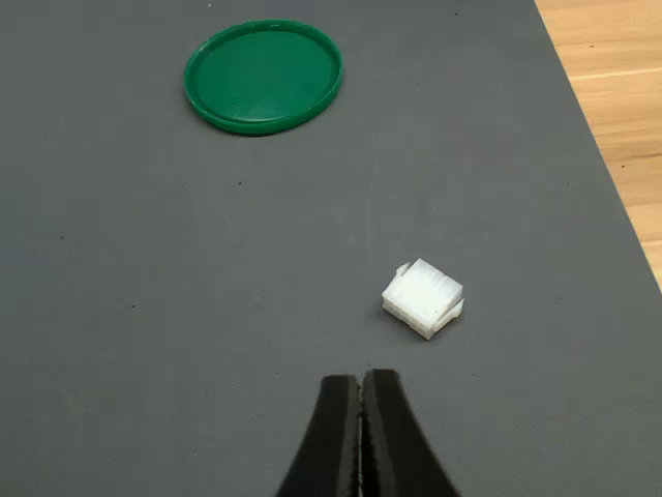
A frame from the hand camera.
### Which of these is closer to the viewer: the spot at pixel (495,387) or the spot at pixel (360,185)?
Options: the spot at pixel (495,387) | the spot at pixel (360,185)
the spot at pixel (495,387)

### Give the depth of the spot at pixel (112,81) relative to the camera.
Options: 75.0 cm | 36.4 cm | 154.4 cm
36.4 cm

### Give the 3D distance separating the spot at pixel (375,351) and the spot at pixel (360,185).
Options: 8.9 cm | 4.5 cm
8.9 cm

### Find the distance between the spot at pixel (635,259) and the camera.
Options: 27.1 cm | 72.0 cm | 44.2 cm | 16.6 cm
27.1 cm

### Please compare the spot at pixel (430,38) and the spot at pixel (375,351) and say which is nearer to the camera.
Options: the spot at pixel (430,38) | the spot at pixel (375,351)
the spot at pixel (375,351)

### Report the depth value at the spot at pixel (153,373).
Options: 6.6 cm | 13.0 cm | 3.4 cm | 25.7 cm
25.7 cm

